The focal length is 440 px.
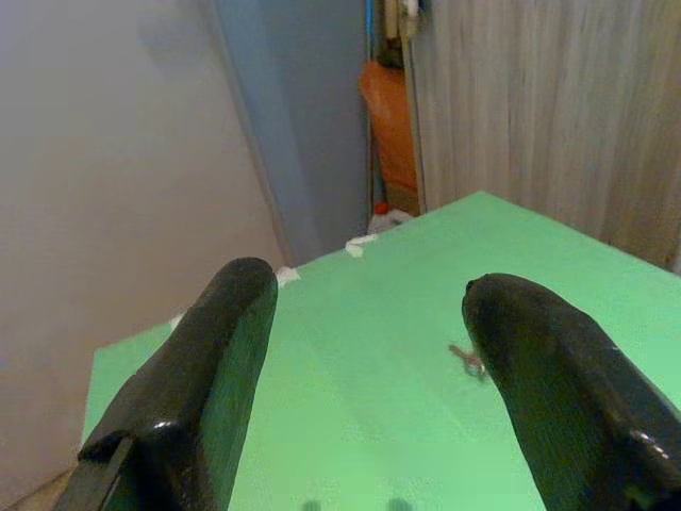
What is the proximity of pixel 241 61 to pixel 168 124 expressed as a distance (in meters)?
0.190

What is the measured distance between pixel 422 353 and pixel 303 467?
148 mm

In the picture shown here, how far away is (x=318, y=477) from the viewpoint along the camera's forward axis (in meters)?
0.332

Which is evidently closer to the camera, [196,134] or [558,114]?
[558,114]

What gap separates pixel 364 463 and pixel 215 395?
0.306 m

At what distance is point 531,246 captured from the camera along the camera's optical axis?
20.25 inches

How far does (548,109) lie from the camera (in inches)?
24.42

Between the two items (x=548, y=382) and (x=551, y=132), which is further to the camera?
(x=551, y=132)

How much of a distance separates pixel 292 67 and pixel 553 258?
673mm

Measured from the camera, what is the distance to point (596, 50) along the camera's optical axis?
53.9 centimetres

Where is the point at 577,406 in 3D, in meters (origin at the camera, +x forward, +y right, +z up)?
(0.065, 0.036, -0.023)

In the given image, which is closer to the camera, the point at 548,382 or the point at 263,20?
the point at 548,382

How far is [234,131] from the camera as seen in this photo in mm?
870

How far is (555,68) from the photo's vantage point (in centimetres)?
58.6

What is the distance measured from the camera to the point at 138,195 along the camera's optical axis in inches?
31.58

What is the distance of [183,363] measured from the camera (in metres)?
0.064

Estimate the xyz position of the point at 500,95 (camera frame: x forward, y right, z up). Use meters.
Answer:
(0.671, 0.247, 0.253)
